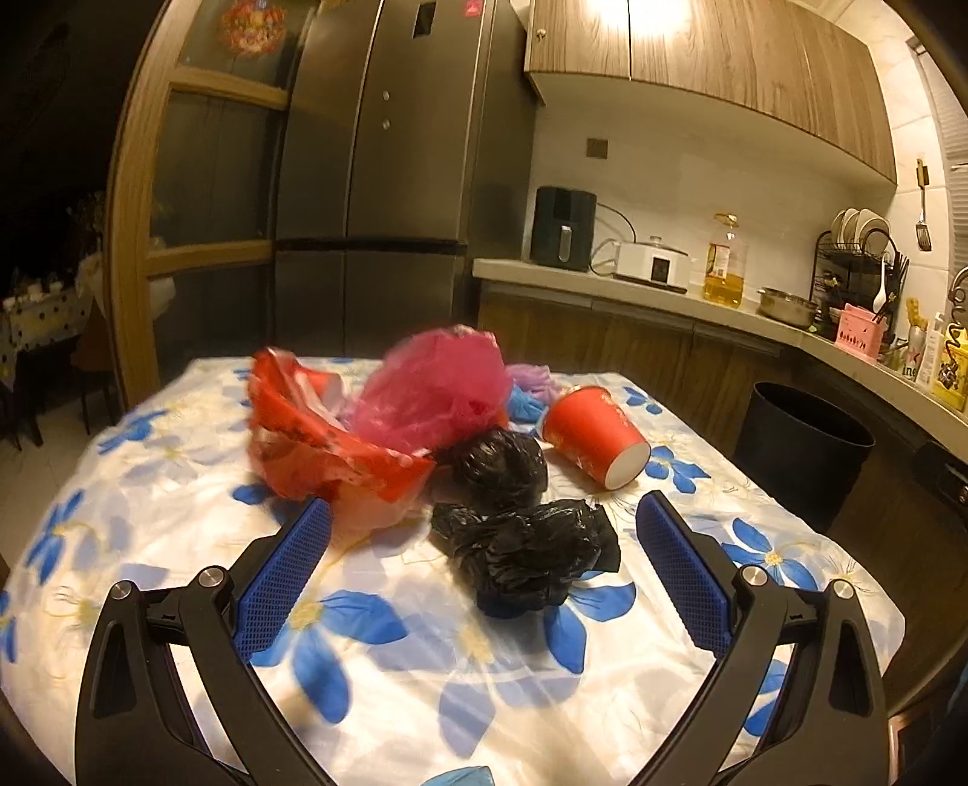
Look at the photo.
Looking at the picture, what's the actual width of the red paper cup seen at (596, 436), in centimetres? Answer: About 6.2 centimetres, judging by the image.
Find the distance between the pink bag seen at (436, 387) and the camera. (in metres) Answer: Approximately 0.253 metres.
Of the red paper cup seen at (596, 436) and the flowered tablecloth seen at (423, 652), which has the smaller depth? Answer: The flowered tablecloth sits closer.
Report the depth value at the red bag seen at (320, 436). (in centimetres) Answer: Its depth is about 19.0 centimetres.
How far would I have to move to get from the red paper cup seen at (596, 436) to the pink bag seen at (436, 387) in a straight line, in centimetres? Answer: approx 13.9 centimetres
